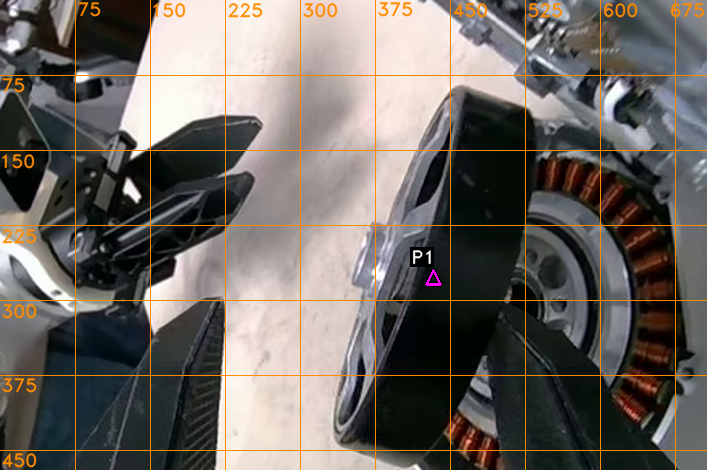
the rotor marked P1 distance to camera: 9.2 cm.
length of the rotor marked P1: 5.8 cm.
